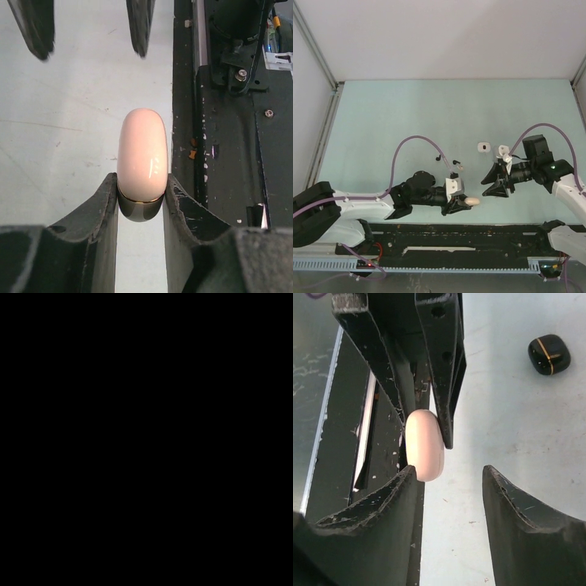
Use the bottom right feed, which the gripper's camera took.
The side of the gripper that the glossy black case at (549, 354) is on is the right.
